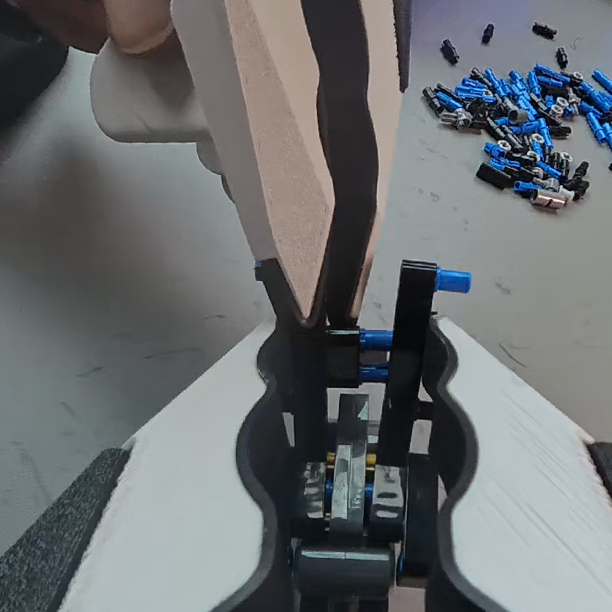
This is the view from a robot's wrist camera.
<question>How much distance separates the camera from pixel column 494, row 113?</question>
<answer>33.1cm</answer>
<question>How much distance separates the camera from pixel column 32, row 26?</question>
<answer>23.7cm</answer>
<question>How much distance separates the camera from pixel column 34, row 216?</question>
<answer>21.7cm</answer>
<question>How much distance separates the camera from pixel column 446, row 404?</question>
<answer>9.9cm</answer>
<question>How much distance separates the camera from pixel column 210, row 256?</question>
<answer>22.6cm</answer>
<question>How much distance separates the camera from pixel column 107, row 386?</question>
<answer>18.4cm</answer>
